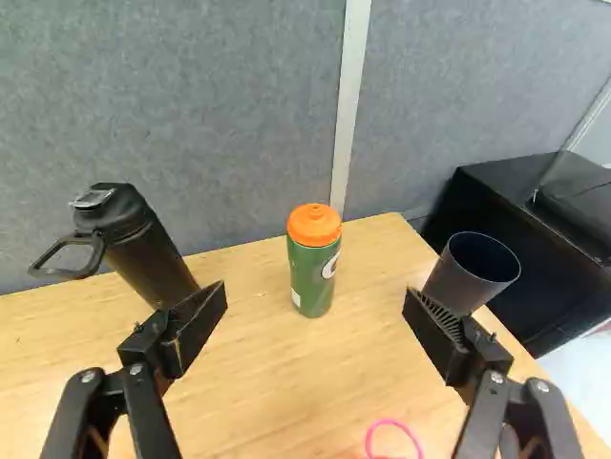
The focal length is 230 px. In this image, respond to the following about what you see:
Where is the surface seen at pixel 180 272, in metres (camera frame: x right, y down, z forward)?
(-0.203, 0.051, 0.346)

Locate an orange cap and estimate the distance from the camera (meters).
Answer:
(314,226), 0.277 meters

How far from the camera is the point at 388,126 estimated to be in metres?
0.487

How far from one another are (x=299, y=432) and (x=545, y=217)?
0.617 metres

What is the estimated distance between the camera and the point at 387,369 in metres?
0.353

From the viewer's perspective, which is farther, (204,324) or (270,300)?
(270,300)

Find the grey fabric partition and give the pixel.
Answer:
[180, 95]

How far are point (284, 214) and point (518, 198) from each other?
1.806ft

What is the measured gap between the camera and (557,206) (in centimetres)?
46.2

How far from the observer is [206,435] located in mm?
290

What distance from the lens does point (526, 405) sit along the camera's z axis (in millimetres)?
96

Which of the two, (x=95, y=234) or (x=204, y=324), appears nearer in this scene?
(x=204, y=324)

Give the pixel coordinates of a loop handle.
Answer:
(96,255)

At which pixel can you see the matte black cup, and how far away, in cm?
(459, 283), 29.9 cm

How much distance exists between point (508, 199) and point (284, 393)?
0.613 metres

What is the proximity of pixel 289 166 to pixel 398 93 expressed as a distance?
0.850ft

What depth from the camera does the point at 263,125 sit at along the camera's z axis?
0.406 m

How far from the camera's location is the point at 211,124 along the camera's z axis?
14.81 inches

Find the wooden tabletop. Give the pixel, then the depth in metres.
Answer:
[267, 383], 0.335 metres

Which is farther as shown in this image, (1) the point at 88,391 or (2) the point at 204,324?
(2) the point at 204,324

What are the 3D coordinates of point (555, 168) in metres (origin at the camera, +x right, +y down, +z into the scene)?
(0.699, -0.201, 0.635)

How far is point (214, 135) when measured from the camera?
0.388m
